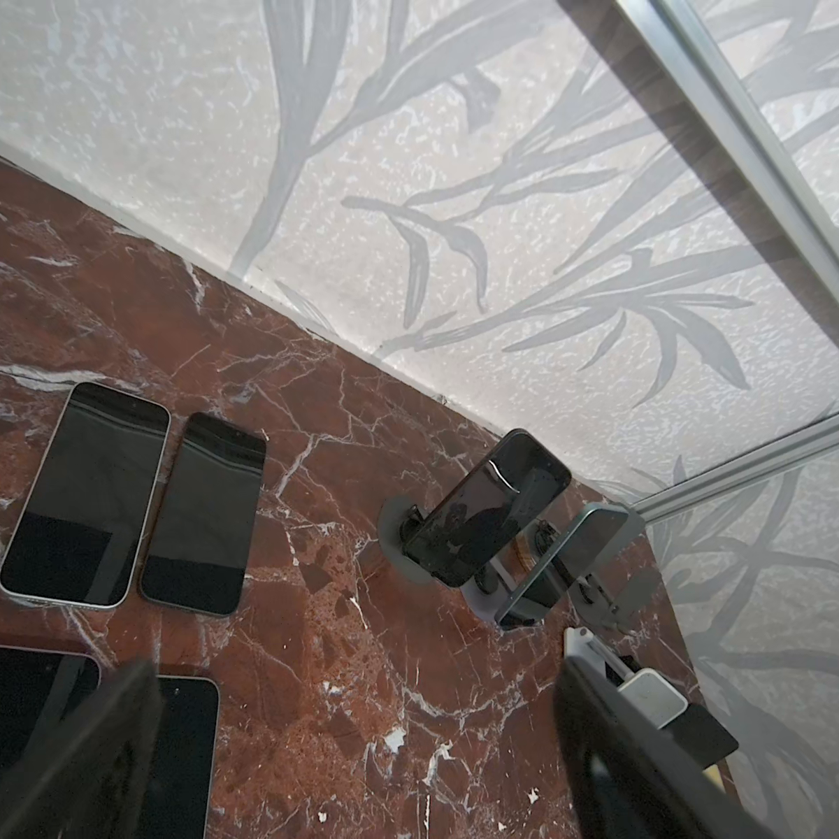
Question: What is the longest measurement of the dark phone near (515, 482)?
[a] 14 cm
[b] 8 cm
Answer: a

